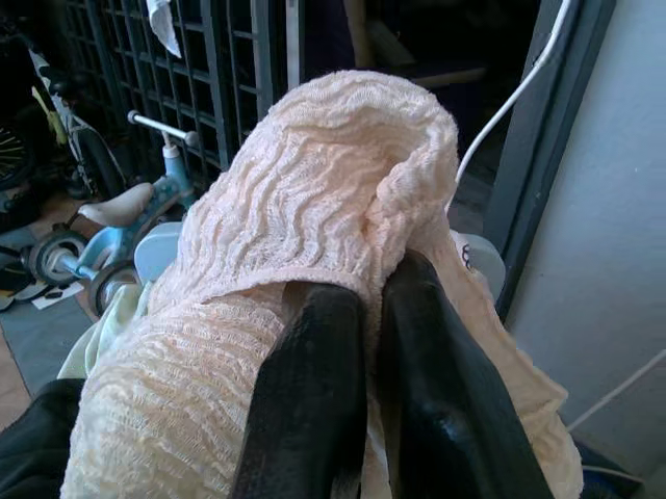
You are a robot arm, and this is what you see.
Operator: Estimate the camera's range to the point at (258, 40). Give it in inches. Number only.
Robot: 43.6
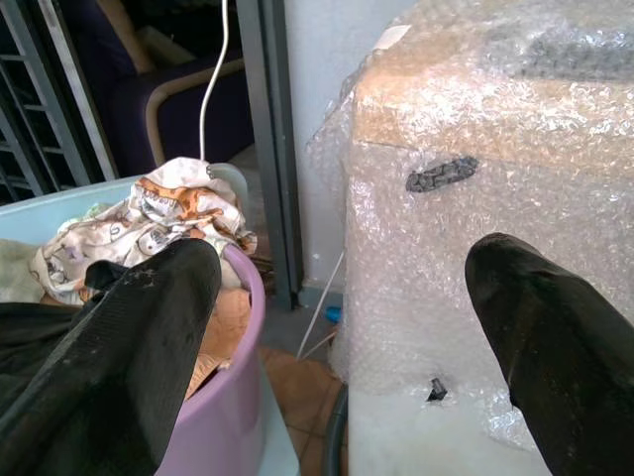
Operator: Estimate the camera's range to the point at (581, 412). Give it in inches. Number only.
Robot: 2.4
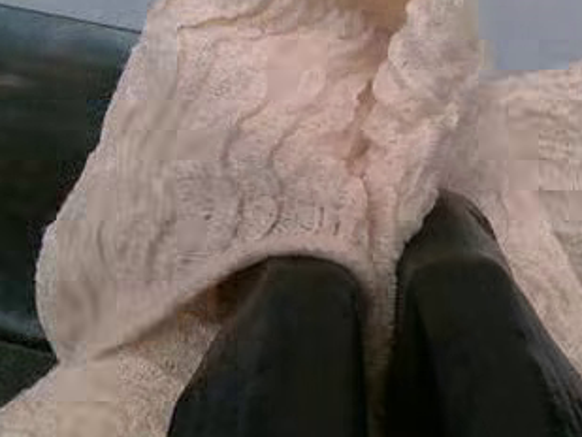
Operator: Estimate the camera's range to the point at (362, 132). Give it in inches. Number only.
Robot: 3.4
